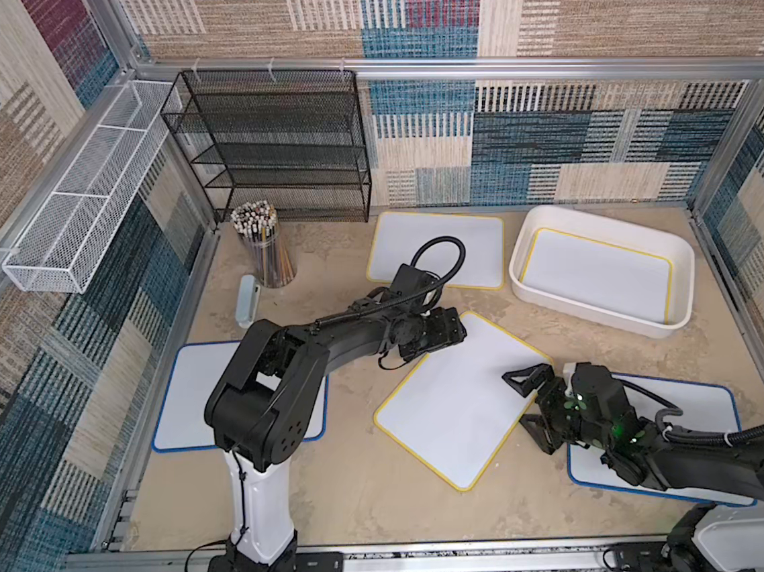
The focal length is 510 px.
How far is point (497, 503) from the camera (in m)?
0.818
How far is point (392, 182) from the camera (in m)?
1.207
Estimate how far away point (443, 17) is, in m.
0.908
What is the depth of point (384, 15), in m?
0.902
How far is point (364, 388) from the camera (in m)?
0.942
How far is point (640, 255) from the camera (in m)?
1.124
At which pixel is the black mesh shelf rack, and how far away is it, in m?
(291, 139), 1.115 m
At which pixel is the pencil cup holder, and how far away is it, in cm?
(255, 222), 95.9 cm
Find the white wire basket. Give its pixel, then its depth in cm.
(60, 250), 71.5 cm
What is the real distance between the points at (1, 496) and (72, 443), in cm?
13.6
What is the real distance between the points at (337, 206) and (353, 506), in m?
0.697
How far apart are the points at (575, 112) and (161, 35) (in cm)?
81.4
